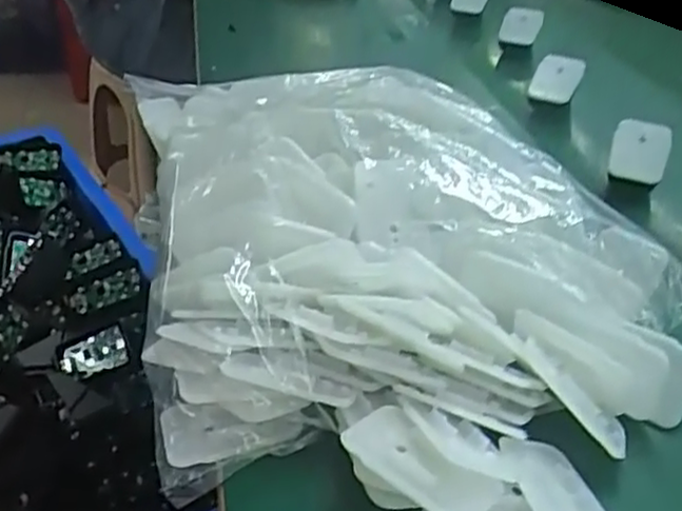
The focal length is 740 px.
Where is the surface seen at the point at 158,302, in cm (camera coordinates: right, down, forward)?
(-10.5, 2.7, 42.9)

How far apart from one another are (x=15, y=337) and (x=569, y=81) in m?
0.520

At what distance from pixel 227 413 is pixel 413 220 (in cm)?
14.5

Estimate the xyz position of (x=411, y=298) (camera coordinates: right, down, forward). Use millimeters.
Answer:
(37, 22, 386)

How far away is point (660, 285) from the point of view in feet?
1.305

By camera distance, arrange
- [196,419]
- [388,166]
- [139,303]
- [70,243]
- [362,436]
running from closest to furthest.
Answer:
[362,436] < [196,419] < [388,166] < [139,303] < [70,243]

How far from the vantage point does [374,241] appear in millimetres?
417

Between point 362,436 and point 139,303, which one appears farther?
point 139,303

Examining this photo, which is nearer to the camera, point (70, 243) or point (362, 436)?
point (362, 436)

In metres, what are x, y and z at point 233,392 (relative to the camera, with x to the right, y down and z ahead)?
(-0.053, 0.068, 0.370)

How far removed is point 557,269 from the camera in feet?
1.276

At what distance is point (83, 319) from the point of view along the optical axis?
2.074ft

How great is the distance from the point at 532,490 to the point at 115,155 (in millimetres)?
1572

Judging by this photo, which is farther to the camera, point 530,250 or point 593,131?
point 593,131

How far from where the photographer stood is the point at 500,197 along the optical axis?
410 millimetres

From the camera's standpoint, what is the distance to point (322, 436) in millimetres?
362

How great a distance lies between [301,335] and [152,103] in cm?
24.0

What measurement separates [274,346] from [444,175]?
0.133 m

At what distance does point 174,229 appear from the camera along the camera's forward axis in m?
0.423

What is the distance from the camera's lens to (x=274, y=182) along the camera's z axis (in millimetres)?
411

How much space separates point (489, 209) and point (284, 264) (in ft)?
0.381

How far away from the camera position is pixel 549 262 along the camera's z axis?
39.0 cm

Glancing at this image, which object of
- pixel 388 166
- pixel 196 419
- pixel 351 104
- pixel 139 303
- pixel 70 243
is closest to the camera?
pixel 196 419
